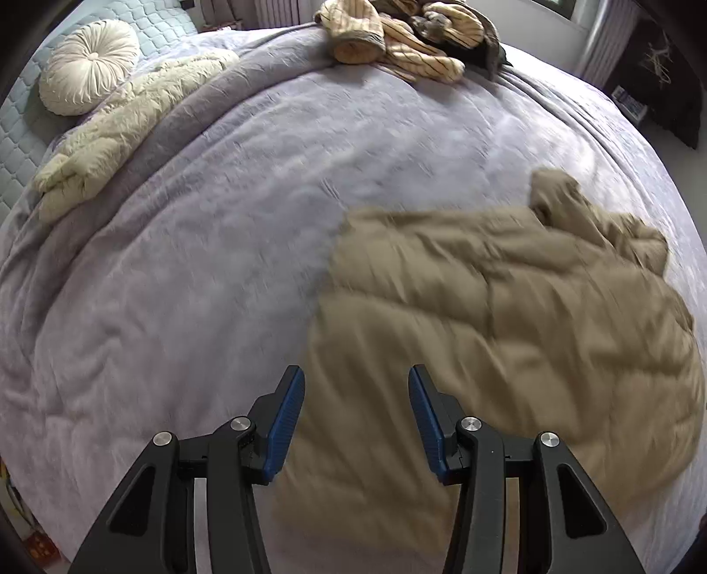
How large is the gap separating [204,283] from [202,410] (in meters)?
0.123

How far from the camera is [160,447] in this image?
59mm

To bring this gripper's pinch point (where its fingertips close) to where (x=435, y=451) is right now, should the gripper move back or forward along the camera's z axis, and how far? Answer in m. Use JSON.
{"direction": "back", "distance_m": 0.058}

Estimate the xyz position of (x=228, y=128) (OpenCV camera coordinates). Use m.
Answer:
(-0.194, -0.267, 0.327)

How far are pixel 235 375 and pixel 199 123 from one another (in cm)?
38.1

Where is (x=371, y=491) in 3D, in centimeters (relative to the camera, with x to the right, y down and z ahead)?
(1.0, 11.8, 14.3)

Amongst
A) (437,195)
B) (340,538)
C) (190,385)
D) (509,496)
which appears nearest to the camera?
(509,496)

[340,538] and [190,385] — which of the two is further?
[190,385]

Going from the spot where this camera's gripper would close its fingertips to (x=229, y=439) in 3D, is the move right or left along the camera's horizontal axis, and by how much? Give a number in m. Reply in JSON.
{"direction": "left", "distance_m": 0.037}

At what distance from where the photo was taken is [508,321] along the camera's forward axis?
15.6 centimetres

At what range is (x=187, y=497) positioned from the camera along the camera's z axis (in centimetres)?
5.5

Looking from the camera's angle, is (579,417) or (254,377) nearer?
(579,417)

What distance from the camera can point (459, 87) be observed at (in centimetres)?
37.9

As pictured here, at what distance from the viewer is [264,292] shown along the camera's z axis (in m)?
0.238

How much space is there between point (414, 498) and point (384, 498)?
19 mm

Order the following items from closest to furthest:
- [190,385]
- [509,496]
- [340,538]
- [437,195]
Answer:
[509,496]
[340,538]
[190,385]
[437,195]

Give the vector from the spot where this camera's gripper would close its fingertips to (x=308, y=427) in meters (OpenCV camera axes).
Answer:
(-0.030, 0.045, 0.031)

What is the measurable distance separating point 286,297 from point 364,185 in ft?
0.484

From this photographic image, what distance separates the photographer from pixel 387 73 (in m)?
0.395

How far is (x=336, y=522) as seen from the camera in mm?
140

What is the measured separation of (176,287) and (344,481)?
0.239 m

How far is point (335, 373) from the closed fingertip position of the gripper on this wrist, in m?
0.041

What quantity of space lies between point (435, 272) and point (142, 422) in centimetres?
29.7

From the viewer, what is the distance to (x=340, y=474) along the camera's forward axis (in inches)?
5.87

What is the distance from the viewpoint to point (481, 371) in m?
0.147

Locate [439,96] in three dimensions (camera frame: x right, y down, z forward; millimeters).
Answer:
(147, -358, 362)

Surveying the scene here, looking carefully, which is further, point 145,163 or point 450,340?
point 145,163
